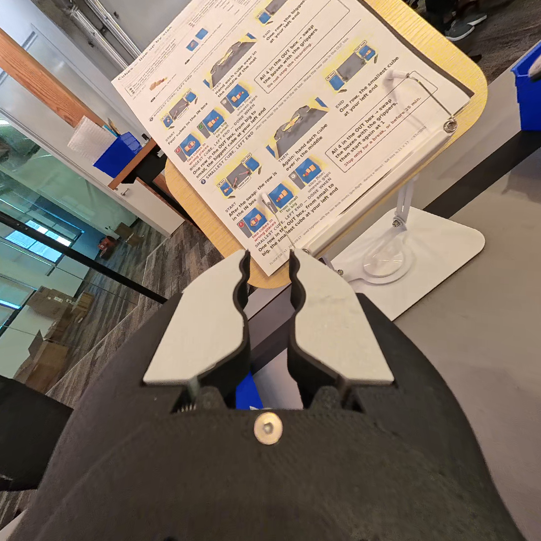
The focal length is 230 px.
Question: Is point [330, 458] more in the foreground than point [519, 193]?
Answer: Yep.

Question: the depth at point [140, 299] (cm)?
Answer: 308.0

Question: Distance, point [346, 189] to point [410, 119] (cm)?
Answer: 9.8

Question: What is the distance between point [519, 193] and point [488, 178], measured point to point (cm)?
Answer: 5.4

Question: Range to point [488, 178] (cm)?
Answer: 35.7

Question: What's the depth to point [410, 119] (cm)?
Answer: 24.6

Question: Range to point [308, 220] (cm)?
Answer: 26.4

